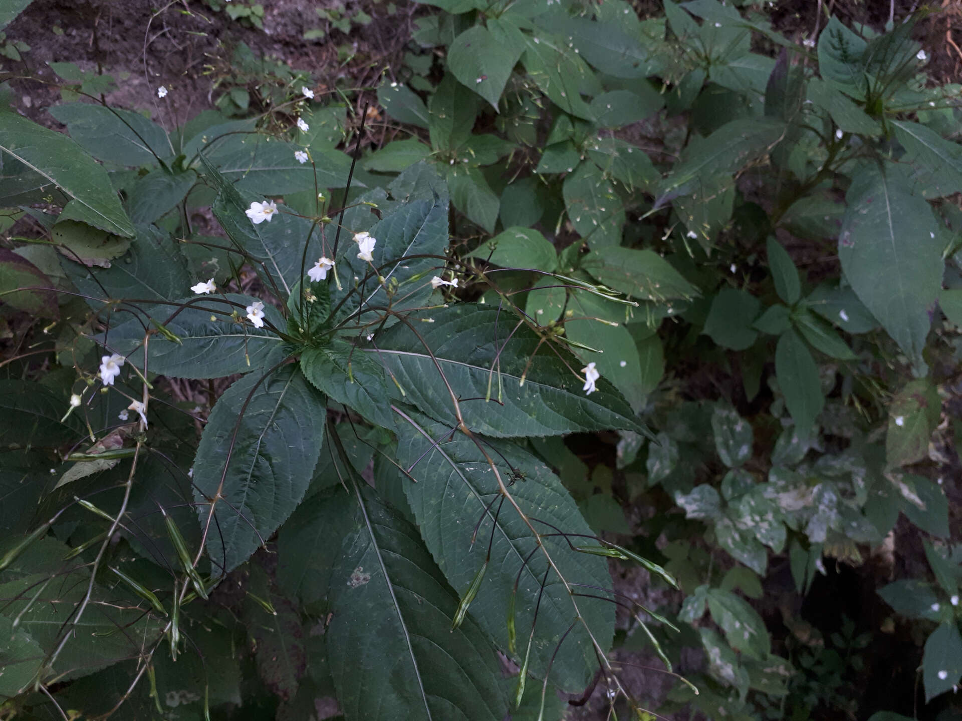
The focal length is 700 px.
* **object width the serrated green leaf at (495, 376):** 4.3 cm
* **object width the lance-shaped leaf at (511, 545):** 5.5 cm
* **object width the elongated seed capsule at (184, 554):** 0.4 cm
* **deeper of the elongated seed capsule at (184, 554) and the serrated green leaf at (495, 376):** The serrated green leaf
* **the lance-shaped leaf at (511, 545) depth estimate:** 26.2 cm
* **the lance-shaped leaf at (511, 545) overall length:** 11.6 cm
